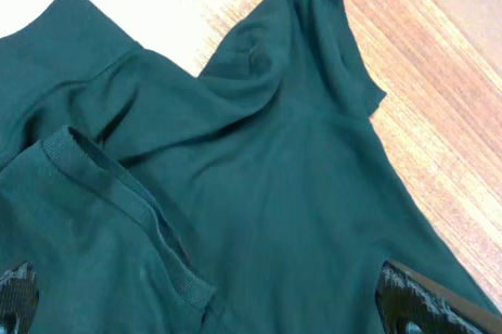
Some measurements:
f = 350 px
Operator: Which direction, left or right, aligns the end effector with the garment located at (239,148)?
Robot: Right
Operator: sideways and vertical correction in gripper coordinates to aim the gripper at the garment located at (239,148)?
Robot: Right by 0.9 in, down by 1.6 in
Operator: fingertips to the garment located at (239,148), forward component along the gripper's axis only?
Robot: 6.8 in
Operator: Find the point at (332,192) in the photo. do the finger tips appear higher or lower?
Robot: Lower
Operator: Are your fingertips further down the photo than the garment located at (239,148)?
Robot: Yes
